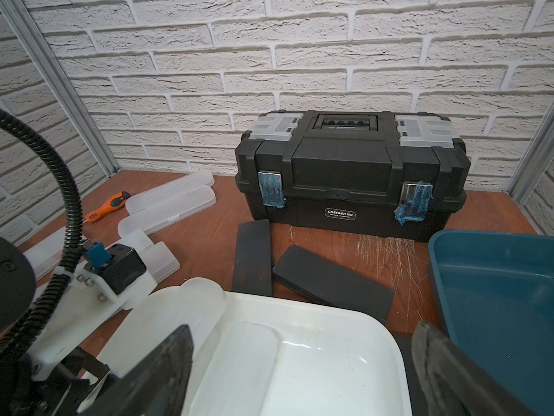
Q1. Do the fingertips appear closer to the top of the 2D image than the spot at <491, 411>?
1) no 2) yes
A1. 2)

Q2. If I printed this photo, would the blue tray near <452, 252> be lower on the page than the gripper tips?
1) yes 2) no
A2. 2)

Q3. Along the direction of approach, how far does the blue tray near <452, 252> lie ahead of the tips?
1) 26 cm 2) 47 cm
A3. 1)

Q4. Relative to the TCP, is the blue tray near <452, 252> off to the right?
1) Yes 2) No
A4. 1)

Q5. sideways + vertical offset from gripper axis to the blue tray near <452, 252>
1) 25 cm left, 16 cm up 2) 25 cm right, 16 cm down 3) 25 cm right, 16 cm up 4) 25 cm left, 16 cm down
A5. 2)

